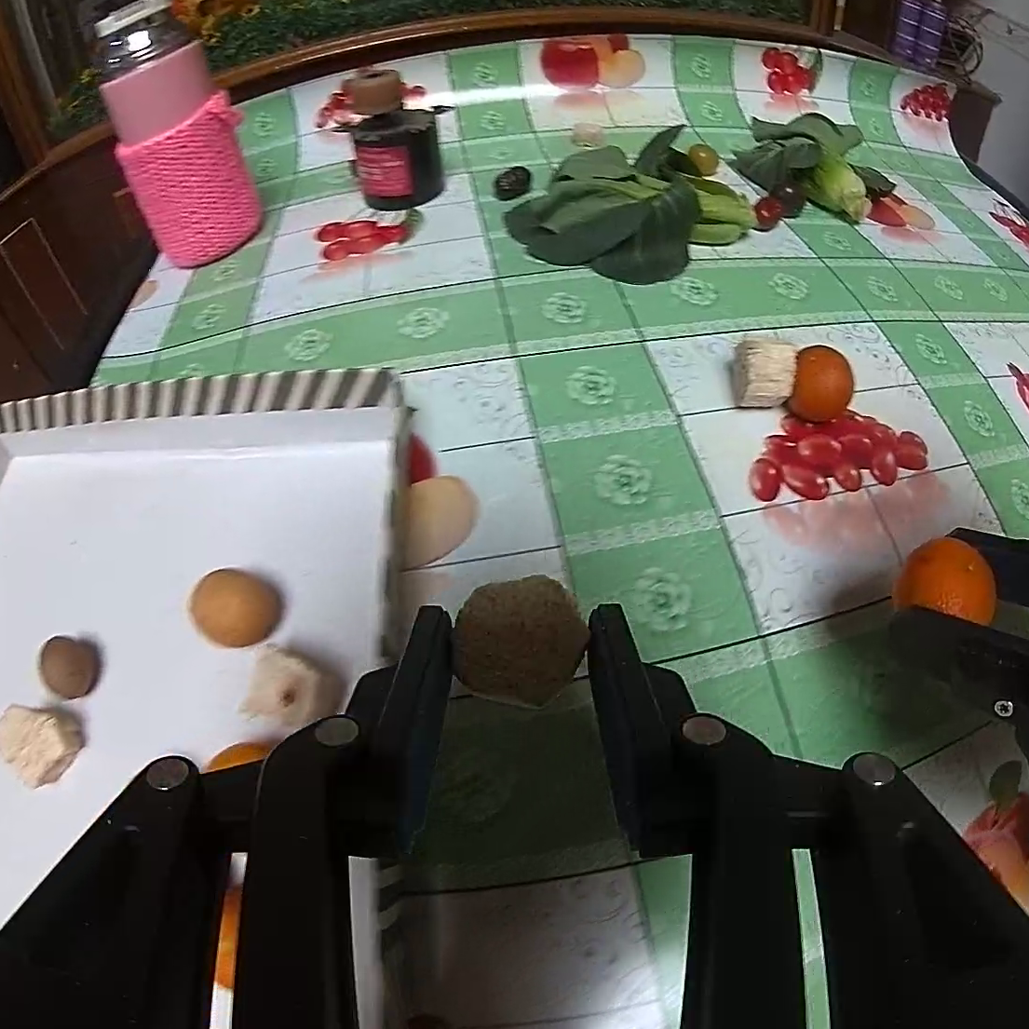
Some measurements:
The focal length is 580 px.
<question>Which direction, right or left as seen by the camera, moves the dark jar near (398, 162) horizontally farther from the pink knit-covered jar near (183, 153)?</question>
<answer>Right.</answer>
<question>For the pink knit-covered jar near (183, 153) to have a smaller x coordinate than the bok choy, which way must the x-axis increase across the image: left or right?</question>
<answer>Right.</answer>
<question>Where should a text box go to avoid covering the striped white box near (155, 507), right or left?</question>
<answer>Right.</answer>
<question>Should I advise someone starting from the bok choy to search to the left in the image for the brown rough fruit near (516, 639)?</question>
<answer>Yes.</answer>
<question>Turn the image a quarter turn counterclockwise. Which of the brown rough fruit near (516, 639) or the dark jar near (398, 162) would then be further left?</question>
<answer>The dark jar.</answer>
